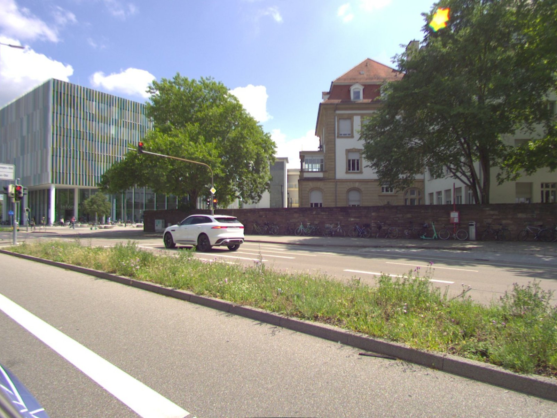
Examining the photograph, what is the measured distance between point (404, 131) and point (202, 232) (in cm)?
1294

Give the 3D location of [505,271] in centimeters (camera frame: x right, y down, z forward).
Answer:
(699, 188, 1057)

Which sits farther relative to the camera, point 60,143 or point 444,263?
point 60,143

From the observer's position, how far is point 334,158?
140ft

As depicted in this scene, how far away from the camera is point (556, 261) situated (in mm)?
13888

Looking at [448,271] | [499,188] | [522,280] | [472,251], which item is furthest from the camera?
[499,188]

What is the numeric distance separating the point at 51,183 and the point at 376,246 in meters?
68.7

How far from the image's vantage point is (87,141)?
2864 inches

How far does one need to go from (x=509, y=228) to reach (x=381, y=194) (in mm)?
21570

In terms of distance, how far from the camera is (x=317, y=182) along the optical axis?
42.6 metres

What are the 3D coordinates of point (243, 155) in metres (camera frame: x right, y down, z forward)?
(-3.39, -5.06, 33.93)

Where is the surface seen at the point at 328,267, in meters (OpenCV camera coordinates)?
(1.58, 1.78, 10.87)

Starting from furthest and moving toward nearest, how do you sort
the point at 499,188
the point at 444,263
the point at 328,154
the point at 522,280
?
the point at 328,154 > the point at 499,188 > the point at 444,263 > the point at 522,280

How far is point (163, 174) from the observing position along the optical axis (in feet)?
95.5

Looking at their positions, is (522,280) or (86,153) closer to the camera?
(522,280)

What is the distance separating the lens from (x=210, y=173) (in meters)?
29.9

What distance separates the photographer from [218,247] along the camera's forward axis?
50.9 feet

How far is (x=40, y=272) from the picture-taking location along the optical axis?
9.24m

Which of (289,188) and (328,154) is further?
(289,188)

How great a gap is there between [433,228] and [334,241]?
6.34 m

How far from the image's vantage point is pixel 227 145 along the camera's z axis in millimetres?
37152

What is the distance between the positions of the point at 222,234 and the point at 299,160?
38.8 metres

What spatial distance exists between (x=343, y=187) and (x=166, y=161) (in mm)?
21666
